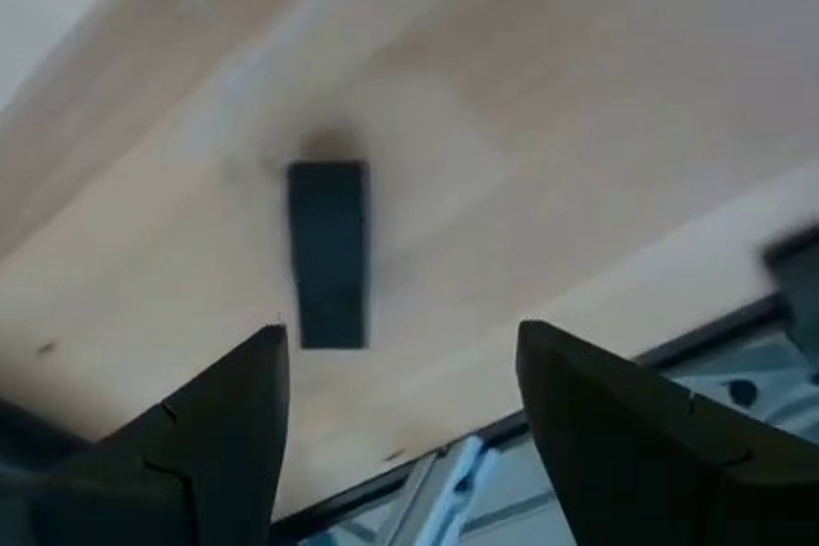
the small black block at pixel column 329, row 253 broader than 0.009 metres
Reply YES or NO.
YES

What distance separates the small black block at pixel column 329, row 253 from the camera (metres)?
The small black block at pixel column 329, row 253 has a depth from the camera of 0.161 metres.

